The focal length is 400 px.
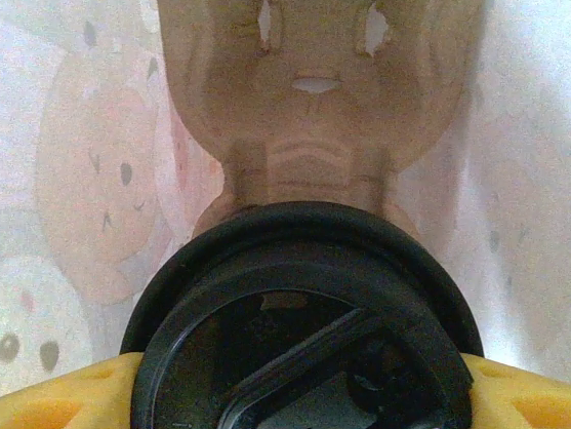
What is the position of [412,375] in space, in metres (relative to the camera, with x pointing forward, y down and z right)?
(0.073, 0.030, 0.024)

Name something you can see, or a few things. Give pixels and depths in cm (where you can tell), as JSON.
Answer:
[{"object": "printed paper bag", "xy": [58, 229]}, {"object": "takeout coffee", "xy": [304, 332], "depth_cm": 7.9}, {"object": "cardboard carrier", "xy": [315, 106]}]

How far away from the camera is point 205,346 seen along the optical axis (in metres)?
0.08

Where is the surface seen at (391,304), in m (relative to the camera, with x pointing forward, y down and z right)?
(0.071, 0.016, 0.019)

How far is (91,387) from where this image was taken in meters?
0.07

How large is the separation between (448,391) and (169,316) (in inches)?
2.08

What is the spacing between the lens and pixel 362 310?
7.2 cm

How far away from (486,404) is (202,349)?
0.05 m

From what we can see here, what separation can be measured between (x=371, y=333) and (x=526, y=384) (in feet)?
0.10

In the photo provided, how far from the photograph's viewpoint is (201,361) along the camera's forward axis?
7.9cm

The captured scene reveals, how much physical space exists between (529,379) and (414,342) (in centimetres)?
2.5

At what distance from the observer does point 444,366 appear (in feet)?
0.23

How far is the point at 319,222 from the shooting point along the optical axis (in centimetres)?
8.7

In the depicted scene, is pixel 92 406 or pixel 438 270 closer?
pixel 92 406

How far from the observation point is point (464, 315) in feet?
0.30

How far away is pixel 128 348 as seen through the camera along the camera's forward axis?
9.4 centimetres
